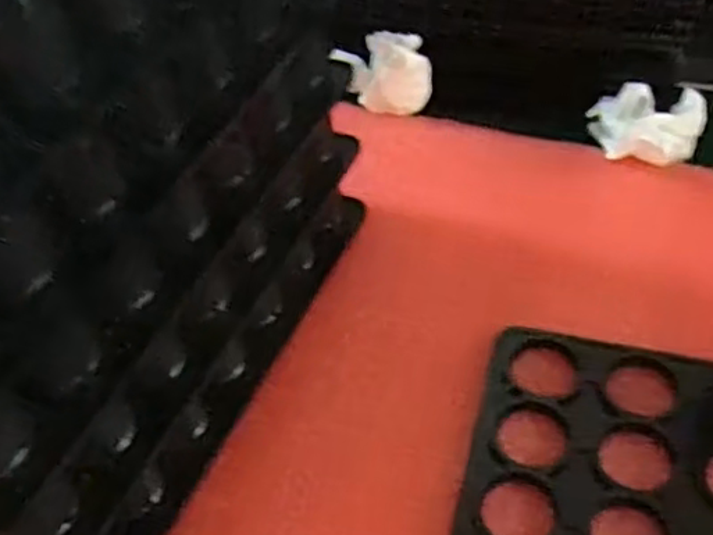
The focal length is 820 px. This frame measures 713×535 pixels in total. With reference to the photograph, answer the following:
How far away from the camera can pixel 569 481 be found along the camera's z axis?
0.257 metres

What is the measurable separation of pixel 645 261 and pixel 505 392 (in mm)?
85

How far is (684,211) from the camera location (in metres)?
0.337

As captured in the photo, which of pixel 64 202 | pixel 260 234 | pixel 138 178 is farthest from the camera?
pixel 260 234

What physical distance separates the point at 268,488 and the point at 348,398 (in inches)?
1.65

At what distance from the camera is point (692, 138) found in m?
0.362

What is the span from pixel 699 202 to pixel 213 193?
0.205 metres

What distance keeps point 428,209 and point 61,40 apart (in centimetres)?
19.3

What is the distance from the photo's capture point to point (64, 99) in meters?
0.189

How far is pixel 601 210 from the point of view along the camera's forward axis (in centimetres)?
34.4

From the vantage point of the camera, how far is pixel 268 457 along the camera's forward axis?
27.3 centimetres

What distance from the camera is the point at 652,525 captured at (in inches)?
9.70

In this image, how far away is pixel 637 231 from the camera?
333 millimetres

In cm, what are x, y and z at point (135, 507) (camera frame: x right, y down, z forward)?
(-6.9, 7.5, 25.6)

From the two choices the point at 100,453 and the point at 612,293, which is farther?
the point at 612,293

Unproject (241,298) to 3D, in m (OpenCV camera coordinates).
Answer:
(-0.039, 0.010, 0.278)

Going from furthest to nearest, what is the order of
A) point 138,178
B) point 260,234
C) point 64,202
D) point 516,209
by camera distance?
1. point 516,209
2. point 260,234
3. point 138,178
4. point 64,202

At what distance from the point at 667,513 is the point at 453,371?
0.267ft

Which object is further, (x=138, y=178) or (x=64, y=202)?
(x=138, y=178)

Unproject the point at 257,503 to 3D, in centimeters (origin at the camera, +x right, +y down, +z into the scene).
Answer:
(-3.2, 7.6, 26.2)

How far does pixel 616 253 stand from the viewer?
324 mm

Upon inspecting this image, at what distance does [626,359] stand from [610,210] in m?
0.083
